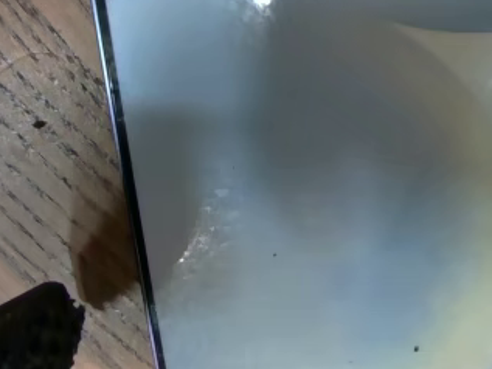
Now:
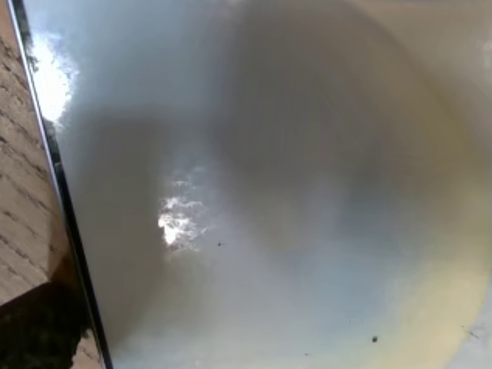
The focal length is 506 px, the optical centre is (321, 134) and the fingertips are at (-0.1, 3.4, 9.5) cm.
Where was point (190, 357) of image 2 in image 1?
[233, 360]
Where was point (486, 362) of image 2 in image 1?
out of view
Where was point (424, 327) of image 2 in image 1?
[465, 337]
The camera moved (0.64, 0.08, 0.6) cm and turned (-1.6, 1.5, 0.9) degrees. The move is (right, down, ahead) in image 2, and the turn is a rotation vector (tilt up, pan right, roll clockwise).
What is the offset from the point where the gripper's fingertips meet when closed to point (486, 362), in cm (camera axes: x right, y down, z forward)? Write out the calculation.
Same point in image 1: out of view, so can't triangulate
Depth ≈ 9.1 cm
Right of the camera = (x - centre x) * depth / focal length = (486 - 321) * 9.1 / 506 = 3.0 cm
Down from the camera = (y - centre y) * depth / focal length = (362 - 134) * 9.1 / 506 = 4.1 cm
From the fingertips = (right, down, depth) - fingertips = (3.0, 4.1, 9.1) - (-0.1, 3.4, 9.5) = (3.1, 0.7, -0.4) cm
Between the fingers? maybe
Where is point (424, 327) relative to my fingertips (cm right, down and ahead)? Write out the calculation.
Same point in image 1: (465, 337)
Lens distortion: small
Without the rotation = (465, 337) rotated by (1.6, -1.5, -0.9) degrees = (452, 317)
Disparity in x = 452 - 424 = 28 px
Pixels from centre = 452 - 321 = 131 px
Depth = (focal length * move right - pixels from centre * move ahead) / disparity = (506 * 0.64 - 131 * 0.6) / 28 = (323.84 - 78.6) / 28 = 245.24 / 28 = 8.8 cm
Right of the camera = (x - centre x) * depth / focal length = (424 - 321) * 8.8 / 506 = 1.8 cm
Down from the camera = (y - centre y) * depth / focal length = (327 - 134) * 8.8 / 506 = 3.4 cm
From the fingertips = (right, down, depth) - fingertips = (1.8, 3.4, 8.8) - (-0.1, 3.4, 9.5) = (1.9, 0.0, -0.7) cm
Between the fingers? yes
